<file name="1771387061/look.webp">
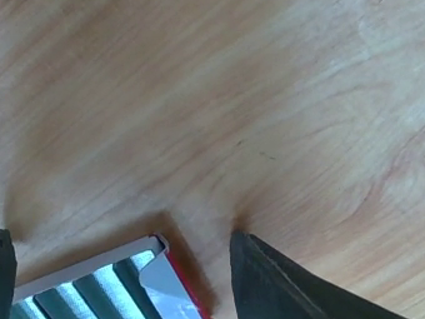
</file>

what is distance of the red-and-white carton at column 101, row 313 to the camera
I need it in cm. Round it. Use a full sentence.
Measured from the camera, the red-and-white carton at column 101, row 313 is 15 cm away.
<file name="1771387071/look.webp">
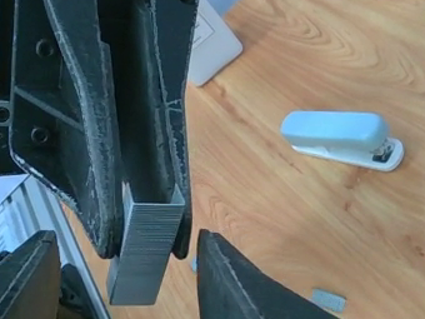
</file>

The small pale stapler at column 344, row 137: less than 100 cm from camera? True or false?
true
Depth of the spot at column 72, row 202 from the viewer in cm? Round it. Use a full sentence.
The camera sees the spot at column 72, row 202 at a depth of 15 cm.
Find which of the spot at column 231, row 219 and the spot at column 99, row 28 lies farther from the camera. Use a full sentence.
Seen from the camera, of the spot at column 231, row 219 and the spot at column 99, row 28 the further one is the spot at column 231, row 219.
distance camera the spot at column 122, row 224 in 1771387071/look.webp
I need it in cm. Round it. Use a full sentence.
The image puts the spot at column 122, row 224 in 1771387071/look.webp at a depth of 13 cm.
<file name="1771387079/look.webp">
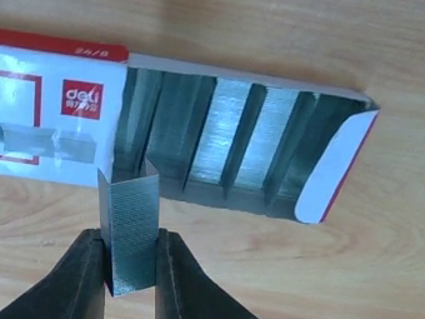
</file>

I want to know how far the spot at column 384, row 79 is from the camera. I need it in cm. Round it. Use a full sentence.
As far as I can tell, the spot at column 384, row 79 is 15 cm from the camera.
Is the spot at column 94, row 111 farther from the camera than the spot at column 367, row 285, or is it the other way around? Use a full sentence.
Of the spot at column 94, row 111 and the spot at column 367, row 285, the camera is farther from the spot at column 367, row 285.
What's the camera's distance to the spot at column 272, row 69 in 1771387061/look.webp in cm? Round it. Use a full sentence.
The scene depth at the spot at column 272, row 69 in 1771387061/look.webp is 13 cm.
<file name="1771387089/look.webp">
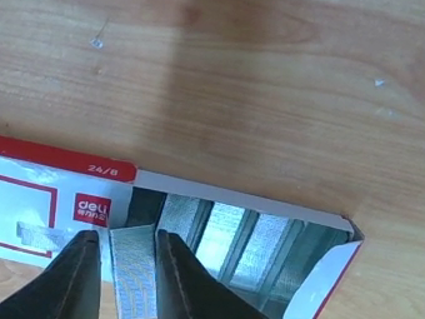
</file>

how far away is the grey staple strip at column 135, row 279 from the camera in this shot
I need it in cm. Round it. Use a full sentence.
The grey staple strip at column 135, row 279 lies at roughly 15 cm from the camera.
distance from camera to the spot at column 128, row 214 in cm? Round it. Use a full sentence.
The z-distance from the camera to the spot at column 128, row 214 is 15 cm.
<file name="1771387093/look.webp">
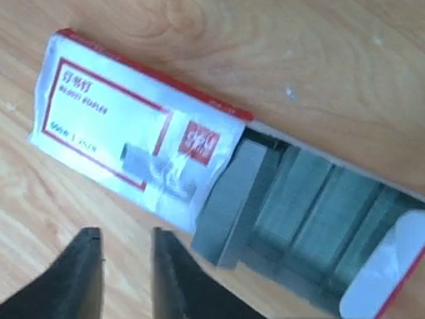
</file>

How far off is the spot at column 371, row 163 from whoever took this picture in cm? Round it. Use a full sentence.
The depth of the spot at column 371, row 163 is 15 cm.
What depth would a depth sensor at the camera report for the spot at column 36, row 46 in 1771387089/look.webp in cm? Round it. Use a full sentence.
From where the picture was taken, the spot at column 36, row 46 in 1771387089/look.webp is about 13 cm away.
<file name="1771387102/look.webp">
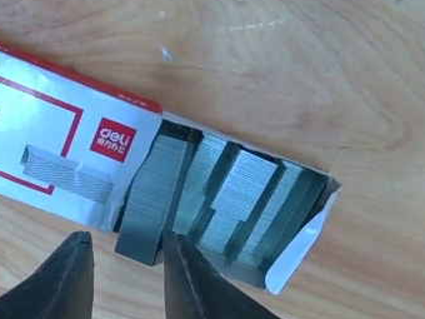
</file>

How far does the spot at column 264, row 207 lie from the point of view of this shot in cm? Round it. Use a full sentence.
Relative to the camera, the spot at column 264, row 207 sits at a depth of 16 cm.
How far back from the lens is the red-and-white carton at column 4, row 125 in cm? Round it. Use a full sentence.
The red-and-white carton at column 4, row 125 appears at a camera distance of 14 cm.
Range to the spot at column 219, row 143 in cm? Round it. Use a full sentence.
As far as I can tell, the spot at column 219, row 143 is 15 cm from the camera.
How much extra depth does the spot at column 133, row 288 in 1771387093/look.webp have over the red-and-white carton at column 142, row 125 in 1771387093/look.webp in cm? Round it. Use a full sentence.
Compared with the red-and-white carton at column 142, row 125 in 1771387093/look.webp, the spot at column 133, row 288 in 1771387093/look.webp is farther from the lens by 3 cm.
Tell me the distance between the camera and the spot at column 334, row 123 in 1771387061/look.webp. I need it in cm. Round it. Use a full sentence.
The depth of the spot at column 334, row 123 in 1771387061/look.webp is 14 cm.
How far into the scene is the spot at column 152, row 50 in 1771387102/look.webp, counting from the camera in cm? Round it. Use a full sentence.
The spot at column 152, row 50 in 1771387102/look.webp appears at a camera distance of 15 cm.
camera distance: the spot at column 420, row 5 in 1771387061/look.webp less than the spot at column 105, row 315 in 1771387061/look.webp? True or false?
true
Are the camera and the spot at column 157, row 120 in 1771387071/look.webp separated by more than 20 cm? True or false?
false
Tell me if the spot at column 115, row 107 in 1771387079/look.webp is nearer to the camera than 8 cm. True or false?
false
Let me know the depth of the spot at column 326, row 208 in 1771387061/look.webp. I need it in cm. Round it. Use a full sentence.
From where the picture was taken, the spot at column 326, row 208 in 1771387061/look.webp is about 15 cm away.
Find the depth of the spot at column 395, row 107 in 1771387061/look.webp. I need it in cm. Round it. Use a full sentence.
The spot at column 395, row 107 in 1771387061/look.webp has a depth from the camera of 13 cm.
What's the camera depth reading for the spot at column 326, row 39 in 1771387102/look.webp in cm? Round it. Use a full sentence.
From the lens, the spot at column 326, row 39 in 1771387102/look.webp is about 15 cm away.
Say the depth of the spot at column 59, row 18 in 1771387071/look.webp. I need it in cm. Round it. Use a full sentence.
The image puts the spot at column 59, row 18 in 1771387071/look.webp at a depth of 14 cm.
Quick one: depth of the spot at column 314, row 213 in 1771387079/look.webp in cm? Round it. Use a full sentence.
The spot at column 314, row 213 in 1771387079/look.webp is at a depth of 16 cm.
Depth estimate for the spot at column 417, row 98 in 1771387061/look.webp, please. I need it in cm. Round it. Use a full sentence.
Measured from the camera, the spot at column 417, row 98 in 1771387061/look.webp is 13 cm away.
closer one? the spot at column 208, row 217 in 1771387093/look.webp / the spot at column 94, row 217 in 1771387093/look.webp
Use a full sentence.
Of the spot at column 208, row 217 in 1771387093/look.webp and the spot at column 94, row 217 in 1771387093/look.webp, the shallower in depth is the spot at column 208, row 217 in 1771387093/look.webp.
